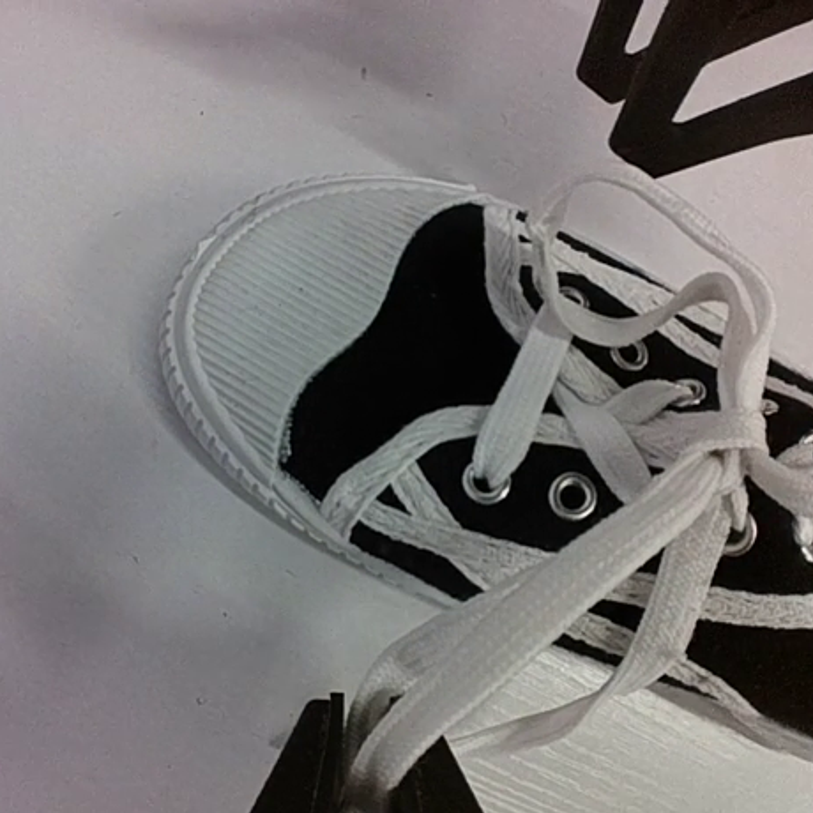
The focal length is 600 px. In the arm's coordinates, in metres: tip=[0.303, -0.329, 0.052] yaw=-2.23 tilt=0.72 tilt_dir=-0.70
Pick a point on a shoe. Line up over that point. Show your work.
Shoe: at (577, 458)
Spot straight below the gripper: (374, 717)
Error right in the image ≈ 0.037 m
Error up in the image ≈ 0.045 m
Image right, in the arm's axes = (cos(yaw), sin(yaw)) = (cos(-2.23), sin(-2.23)) = (-0.612, -0.790)
Image up, in the arm's axes = (-sin(yaw), cos(yaw)) = (0.790, -0.612)
Move = error right × image right + error up × image up = 0.037 × (-0.612, -0.790) + 0.045 × (0.790, -0.612) = (0.013, -0.057) m
Goal = tip + move = (0.303, -0.329) + (0.013, -0.057) = (0.316, -0.386) m
Distance to move = √(0.013² + (-0.057)²) = 0.058 m
Lined up before the move (within 0.02 m)? 0.058 ≥ 0.02, so no
